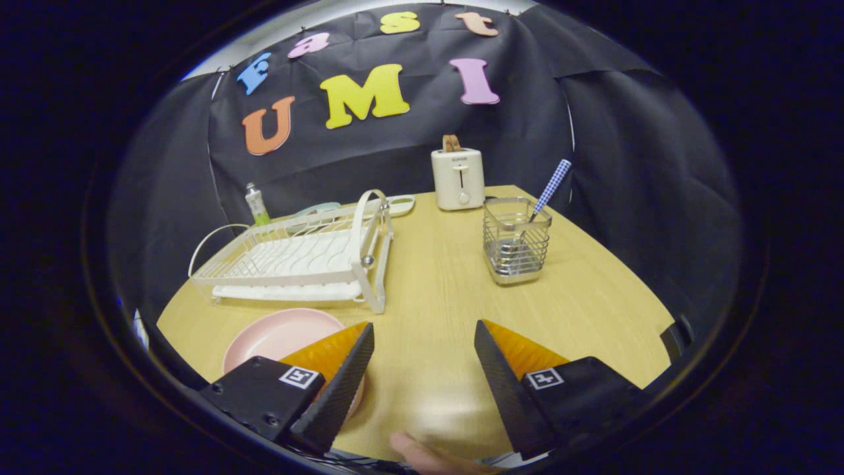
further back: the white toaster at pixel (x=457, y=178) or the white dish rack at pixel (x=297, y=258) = The white toaster.
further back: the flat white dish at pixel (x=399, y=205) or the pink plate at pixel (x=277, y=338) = The flat white dish.
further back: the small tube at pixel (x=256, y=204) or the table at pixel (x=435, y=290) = The small tube.
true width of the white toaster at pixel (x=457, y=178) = 0.12 meters.
